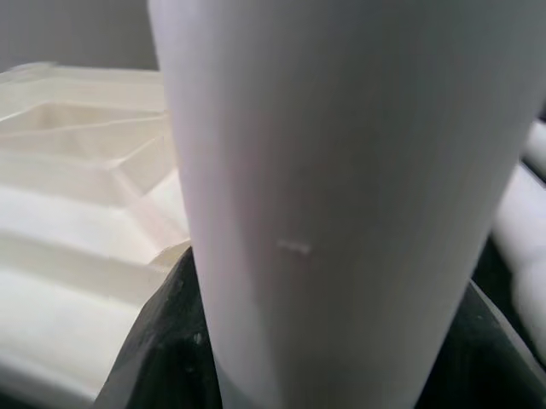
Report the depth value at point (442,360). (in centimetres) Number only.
6.1

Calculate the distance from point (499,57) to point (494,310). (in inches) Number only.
1.8

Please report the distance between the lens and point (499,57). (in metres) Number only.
0.043

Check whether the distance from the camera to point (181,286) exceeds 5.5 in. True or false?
false

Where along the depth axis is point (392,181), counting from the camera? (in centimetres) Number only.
4.8

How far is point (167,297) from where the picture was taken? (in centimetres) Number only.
6.3

